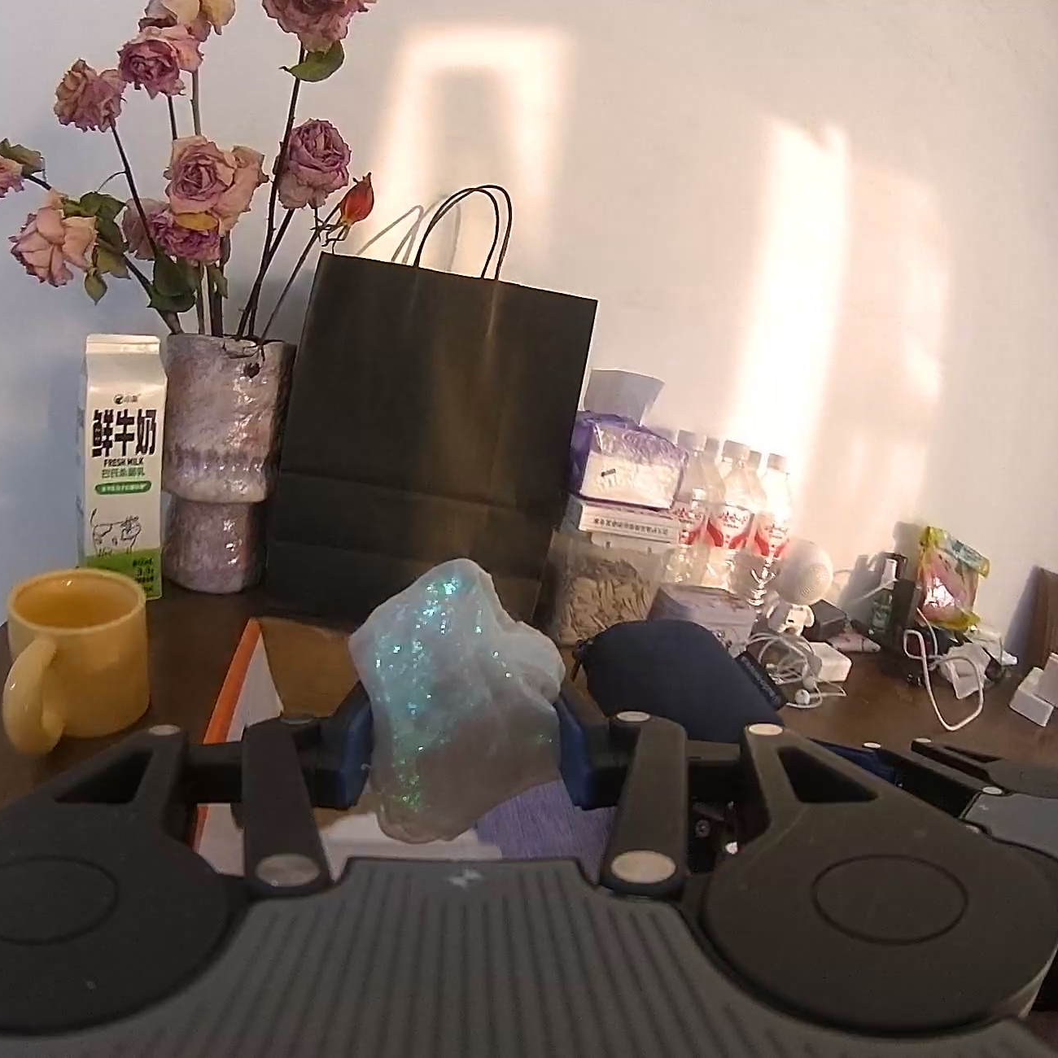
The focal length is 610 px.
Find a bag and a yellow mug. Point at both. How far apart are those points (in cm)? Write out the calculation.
Bag: pixel (432, 387), depth ≈ 52.1 cm
Yellow mug: pixel (66, 681), depth ≈ 28.7 cm
Difference in the image plane ≈ 29.3 cm
Depth difference = 52.1 − 28.7 = 23.4 cm
Distance = √(difference in the image plane² + depth difference²) = √(29.3² + 23.4²) = 37.5 cm
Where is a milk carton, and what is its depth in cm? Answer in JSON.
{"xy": [120, 409], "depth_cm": 43.3}
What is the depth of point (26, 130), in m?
0.46
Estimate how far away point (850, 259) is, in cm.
61.5
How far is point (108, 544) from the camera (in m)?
0.46
